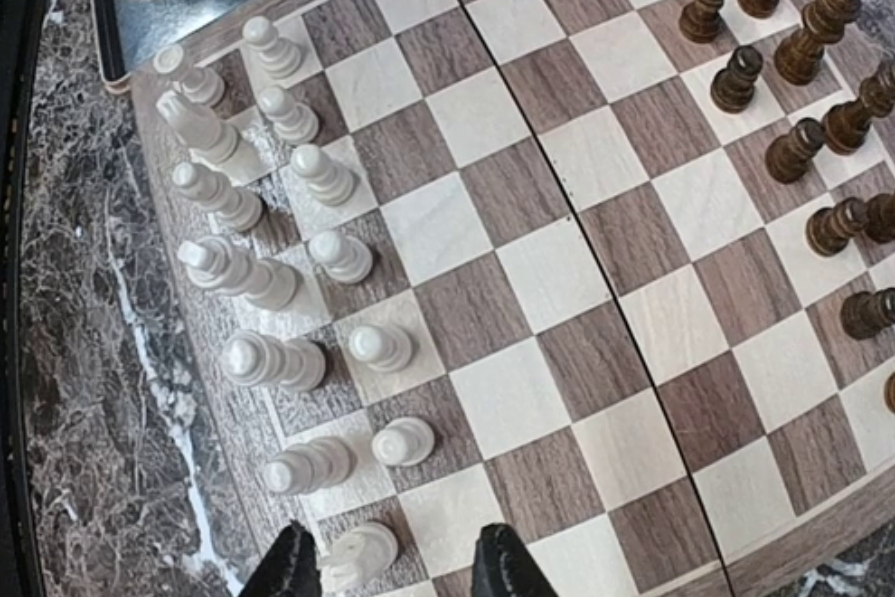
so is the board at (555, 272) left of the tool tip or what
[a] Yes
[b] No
b
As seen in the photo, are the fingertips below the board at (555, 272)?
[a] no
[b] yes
b
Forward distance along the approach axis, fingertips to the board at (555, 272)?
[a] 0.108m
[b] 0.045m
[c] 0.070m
a
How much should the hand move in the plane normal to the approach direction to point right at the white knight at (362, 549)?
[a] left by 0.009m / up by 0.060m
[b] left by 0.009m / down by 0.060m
b
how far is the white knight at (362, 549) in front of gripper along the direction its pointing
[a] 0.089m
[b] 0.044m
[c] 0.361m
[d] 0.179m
b
